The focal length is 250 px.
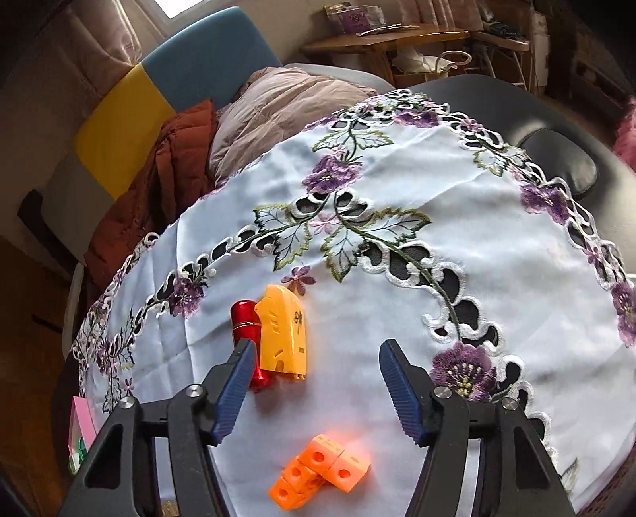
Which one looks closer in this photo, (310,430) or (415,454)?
(415,454)

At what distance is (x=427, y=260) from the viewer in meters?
0.171

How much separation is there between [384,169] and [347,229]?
0.269 ft

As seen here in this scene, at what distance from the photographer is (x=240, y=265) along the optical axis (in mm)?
237

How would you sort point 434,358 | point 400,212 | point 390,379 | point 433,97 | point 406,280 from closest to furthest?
1. point 390,379
2. point 434,358
3. point 406,280
4. point 400,212
5. point 433,97

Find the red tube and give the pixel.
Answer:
[251, 334]

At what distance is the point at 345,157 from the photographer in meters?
0.255

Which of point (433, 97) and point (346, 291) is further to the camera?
point (433, 97)

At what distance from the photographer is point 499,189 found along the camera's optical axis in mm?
168

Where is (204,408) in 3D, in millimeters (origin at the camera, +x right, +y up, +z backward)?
(-38, -44, -68)

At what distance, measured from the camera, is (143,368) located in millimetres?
228

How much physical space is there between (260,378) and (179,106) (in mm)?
830

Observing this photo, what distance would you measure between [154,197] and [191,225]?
1.025 ft

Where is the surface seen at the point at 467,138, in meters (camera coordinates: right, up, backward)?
(0.174, 0.161, -0.208)

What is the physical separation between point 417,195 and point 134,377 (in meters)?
0.380

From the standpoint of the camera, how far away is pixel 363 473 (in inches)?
4.24

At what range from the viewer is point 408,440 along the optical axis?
122mm

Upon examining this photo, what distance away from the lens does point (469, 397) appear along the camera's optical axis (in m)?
0.118
